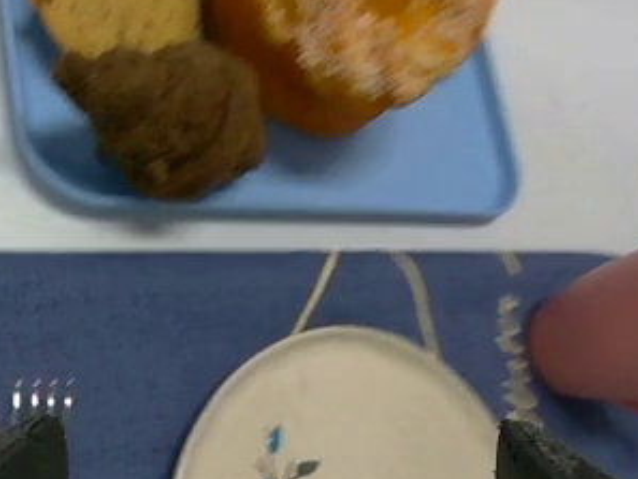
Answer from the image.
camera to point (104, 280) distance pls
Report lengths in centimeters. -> 36.1 centimeters
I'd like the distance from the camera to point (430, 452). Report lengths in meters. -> 0.427 meters
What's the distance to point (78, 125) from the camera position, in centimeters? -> 38.2 centimeters
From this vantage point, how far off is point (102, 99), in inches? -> 13.0 inches
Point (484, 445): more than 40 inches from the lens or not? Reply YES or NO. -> NO
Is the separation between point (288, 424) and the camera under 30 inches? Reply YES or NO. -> YES
